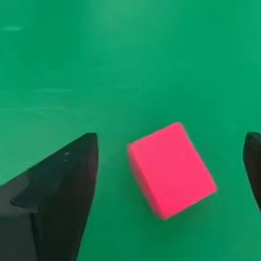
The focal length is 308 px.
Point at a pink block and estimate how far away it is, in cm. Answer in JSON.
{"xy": [172, 170], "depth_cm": 14.7}
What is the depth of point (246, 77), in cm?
20.3
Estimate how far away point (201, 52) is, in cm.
20.6
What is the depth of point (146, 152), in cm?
15.0
